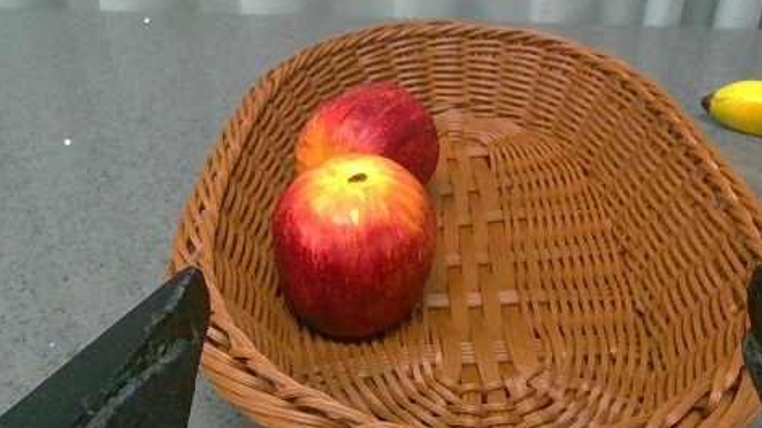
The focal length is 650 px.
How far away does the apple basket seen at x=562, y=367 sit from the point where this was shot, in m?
0.255 meters.
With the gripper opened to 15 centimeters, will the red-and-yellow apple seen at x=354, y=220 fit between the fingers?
Yes.
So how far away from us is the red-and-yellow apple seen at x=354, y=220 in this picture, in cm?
23.9 centimeters.
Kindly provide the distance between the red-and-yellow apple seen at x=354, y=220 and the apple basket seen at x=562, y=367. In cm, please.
10.2 centimeters.
